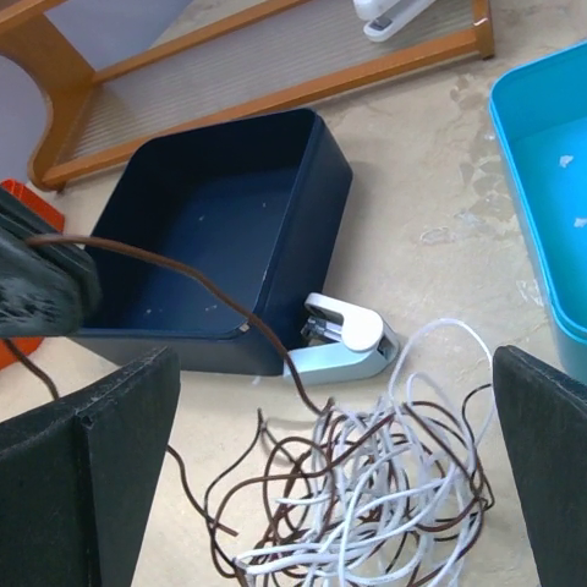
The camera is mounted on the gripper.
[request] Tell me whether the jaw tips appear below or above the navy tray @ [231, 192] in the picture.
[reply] below
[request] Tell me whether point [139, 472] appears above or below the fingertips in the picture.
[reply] below
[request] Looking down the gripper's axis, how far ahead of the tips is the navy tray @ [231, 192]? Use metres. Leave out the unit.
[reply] 0.280
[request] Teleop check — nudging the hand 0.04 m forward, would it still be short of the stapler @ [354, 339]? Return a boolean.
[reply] true
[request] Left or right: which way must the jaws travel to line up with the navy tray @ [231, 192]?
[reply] left
